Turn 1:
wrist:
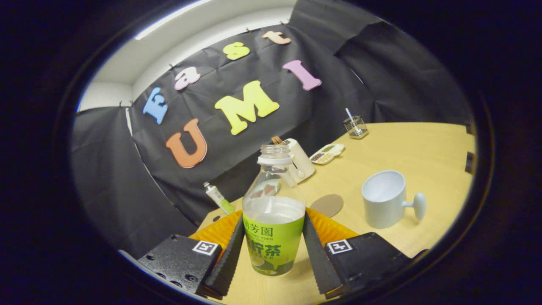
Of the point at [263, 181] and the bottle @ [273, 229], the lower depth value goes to the bottle @ [273, 229].
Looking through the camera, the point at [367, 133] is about 59 centimetres away.
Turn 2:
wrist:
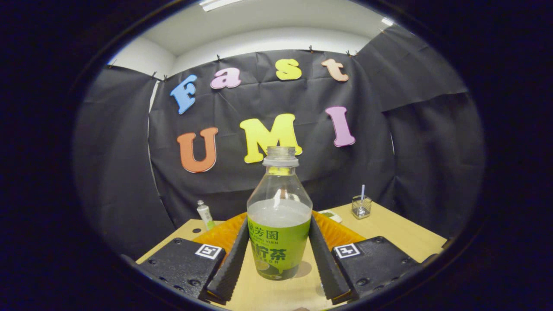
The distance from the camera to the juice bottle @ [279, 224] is 10 centimetres.
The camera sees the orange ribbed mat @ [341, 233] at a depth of 9 centimetres.
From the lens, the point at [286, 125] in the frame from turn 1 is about 80 centimetres away.
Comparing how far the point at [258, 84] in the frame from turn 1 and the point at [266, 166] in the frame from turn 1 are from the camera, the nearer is the point at [266, 166] in the frame from turn 1.
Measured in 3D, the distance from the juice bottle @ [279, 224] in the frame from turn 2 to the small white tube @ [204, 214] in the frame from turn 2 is 61 centimetres.
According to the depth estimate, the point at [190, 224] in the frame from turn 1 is 72 centimetres from the camera.
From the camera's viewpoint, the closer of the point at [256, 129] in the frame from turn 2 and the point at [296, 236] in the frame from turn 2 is the point at [296, 236] in the frame from turn 2.
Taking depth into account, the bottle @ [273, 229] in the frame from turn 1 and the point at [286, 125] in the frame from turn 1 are 75 centimetres apart.
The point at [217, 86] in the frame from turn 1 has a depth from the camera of 76 centimetres.
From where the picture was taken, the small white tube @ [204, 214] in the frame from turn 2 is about 53 centimetres away.
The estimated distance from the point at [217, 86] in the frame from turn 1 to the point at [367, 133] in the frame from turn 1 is 99 centimetres.
